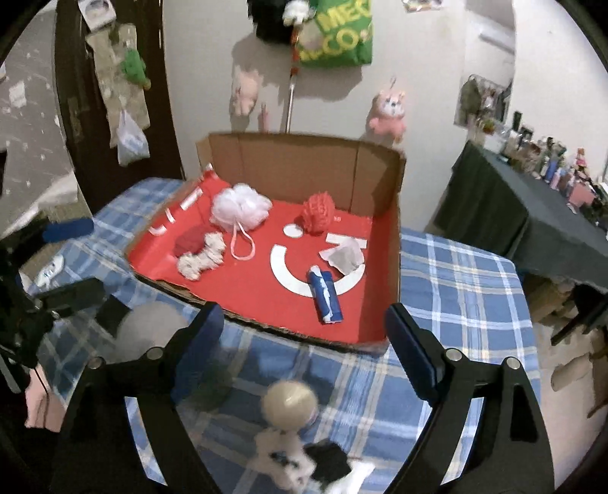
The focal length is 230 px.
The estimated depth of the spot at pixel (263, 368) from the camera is 0.223 m.
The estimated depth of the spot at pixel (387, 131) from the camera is 0.951 m.
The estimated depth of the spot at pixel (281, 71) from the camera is 0.972 m.
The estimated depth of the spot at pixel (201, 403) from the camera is 0.185 m.
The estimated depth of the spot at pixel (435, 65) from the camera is 0.713 m.
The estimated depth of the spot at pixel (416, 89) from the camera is 0.830 m.
